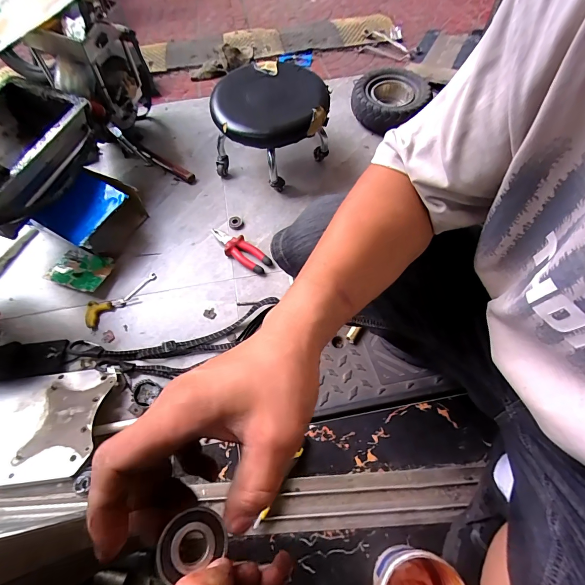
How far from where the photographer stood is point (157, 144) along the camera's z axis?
1.082 metres

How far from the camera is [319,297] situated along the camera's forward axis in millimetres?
237

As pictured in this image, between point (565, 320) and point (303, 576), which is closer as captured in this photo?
point (565, 320)

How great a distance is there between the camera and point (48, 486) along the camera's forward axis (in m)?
0.586

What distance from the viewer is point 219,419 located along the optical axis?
18.7 centimetres

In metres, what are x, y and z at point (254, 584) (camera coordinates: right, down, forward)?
(-0.022, 0.175, 0.196)

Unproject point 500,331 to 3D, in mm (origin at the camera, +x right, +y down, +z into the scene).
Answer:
(217, 41, 343)

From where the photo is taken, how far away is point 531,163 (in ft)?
0.748

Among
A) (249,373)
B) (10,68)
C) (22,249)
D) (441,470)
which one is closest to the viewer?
(249,373)

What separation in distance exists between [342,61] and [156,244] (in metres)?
1.089

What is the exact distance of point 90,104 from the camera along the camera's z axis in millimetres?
870

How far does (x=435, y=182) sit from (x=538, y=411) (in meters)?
0.225

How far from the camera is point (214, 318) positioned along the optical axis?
0.807 metres

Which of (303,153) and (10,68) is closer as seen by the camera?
(303,153)

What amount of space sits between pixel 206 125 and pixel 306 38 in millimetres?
750

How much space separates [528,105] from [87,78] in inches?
43.94

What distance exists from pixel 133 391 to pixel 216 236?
1.450 feet

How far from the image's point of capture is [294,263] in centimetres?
42.1

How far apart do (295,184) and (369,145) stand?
0.979 feet

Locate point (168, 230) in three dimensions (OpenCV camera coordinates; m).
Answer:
(-0.356, -0.178, 0.944)

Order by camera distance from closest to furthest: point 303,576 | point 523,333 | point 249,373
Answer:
1. point 249,373
2. point 523,333
3. point 303,576

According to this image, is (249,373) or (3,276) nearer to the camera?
(249,373)

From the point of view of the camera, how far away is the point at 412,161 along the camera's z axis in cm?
29.6
